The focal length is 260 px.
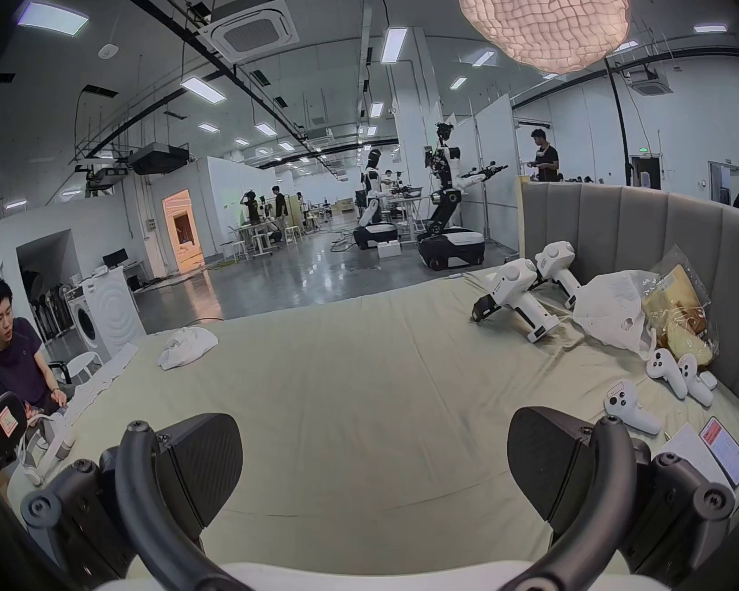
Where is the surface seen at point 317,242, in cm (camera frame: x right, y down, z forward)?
(-111.9, -113.4, 541.5)

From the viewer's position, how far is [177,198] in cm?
553.4

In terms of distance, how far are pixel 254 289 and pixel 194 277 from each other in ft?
9.809

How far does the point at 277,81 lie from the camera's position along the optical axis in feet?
15.881

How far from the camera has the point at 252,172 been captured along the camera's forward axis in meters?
6.408

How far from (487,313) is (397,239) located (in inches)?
131.08

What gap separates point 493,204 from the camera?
2.911 m

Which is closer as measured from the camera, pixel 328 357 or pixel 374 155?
pixel 328 357

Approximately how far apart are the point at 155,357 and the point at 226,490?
1069mm

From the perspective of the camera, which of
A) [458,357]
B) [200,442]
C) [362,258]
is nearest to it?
[200,442]

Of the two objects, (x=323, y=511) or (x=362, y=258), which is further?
(x=362, y=258)

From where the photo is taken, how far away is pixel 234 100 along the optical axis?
185.27 inches

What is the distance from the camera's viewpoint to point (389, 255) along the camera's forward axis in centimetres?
346.4

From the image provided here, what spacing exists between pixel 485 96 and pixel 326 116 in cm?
469.4

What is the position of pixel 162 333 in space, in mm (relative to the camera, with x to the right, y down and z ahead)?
(-995, 188, 970)

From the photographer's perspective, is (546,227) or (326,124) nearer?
(546,227)

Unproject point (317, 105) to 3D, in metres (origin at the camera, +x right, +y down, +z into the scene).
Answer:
(-1.531, -5.437, 5.979)

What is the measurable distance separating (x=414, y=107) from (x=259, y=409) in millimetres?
6381

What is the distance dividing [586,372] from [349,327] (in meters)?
0.639

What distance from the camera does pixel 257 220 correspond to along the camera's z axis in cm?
596.0

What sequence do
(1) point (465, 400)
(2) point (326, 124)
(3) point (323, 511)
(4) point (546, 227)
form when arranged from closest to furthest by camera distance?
(3) point (323, 511) → (1) point (465, 400) → (4) point (546, 227) → (2) point (326, 124)

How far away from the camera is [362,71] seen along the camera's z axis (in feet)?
15.294

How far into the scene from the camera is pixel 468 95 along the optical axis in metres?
5.358
